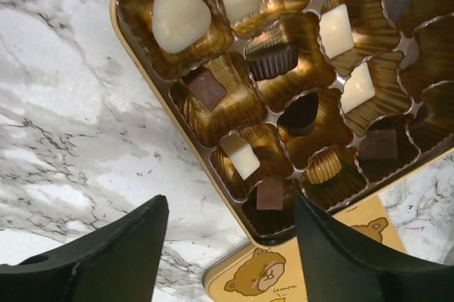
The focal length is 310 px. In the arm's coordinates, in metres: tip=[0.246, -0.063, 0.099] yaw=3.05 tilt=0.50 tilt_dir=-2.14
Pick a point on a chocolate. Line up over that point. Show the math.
Chocolate: pixel (272, 60)
Going straight down, the gripper lands at: (217, 170)
Offset right in the image ≈ 0.037 m
Offset up in the image ≈ 0.060 m
Image right, in the arm's axes = (cos(yaw), sin(yaw)) = (cos(3.05), sin(3.05)) = (-0.996, 0.091)
Image up, in the arm's axes = (-sin(yaw), cos(yaw)) = (-0.091, -0.996)
Move = offset right · image right + offset up · image up = 0.037 · (-0.996, 0.091) + 0.060 · (-0.091, -0.996) = (-0.042, -0.056) m
New position = tip + move = (0.246, -0.063) + (-0.042, -0.056) = (0.204, -0.119) m
Length of the move = √((-0.042)² + (-0.056)²) = 0.070 m
Lined up before the move (within 0.02 m)? 0.070 ≥ 0.02, so no
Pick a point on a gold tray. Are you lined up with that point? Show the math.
Gold tray: pixel (431, 79)
Going straight down, the gripper lands at: (217, 170)
Offset right in the image ≈ 0.152 m
Offset up in the image ≈ 0.045 m
Image right, in the arm's axes = (cos(yaw), sin(yaw)) = (cos(3.05), sin(3.05)) = (-0.996, 0.091)
Image up, in the arm's axes = (-sin(yaw), cos(yaw)) = (-0.091, -0.996)
Move = offset right · image right + offset up · image up = 0.152 · (-0.996, 0.091) + 0.045 · (-0.091, -0.996) = (-0.155, -0.031) m
New position = tip + move = (0.246, -0.063) + (-0.155, -0.031) = (0.091, -0.094) m
Length of the move = √((-0.155)² + (-0.031)²) = 0.158 m
Lined up (within 0.02 m)? 0.158 ≥ 0.02, so no
